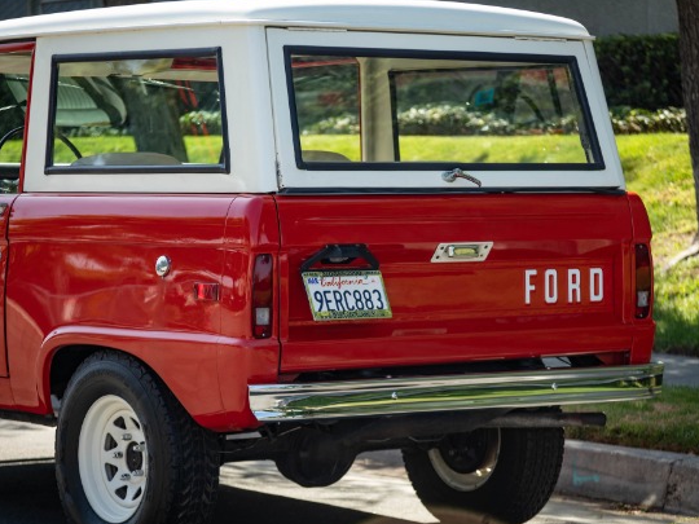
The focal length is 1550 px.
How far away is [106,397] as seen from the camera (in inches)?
230

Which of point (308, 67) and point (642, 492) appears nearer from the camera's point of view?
point (308, 67)

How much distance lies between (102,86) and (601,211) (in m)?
2.07

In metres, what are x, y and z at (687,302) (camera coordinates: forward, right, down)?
(11.70, 2.55, 0.30)

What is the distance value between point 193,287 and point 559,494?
2796 mm

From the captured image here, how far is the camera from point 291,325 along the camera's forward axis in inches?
213

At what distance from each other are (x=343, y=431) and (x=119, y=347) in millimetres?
881

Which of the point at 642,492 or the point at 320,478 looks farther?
the point at 642,492

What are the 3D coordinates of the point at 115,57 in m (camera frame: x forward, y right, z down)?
(6.08, -0.91, -0.80)

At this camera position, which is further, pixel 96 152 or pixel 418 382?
pixel 96 152

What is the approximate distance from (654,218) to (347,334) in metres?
8.81

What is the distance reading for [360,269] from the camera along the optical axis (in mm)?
5532

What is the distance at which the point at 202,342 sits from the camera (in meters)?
5.42

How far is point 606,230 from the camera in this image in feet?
19.9

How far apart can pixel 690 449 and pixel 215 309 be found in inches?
117

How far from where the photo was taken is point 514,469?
21.4ft

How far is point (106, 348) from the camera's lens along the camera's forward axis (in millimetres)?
5913

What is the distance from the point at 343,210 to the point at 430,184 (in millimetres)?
475

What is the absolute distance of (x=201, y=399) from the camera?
5423 millimetres

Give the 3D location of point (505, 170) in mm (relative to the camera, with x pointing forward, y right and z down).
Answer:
(6062, 609, -359)

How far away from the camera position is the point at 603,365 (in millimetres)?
6118
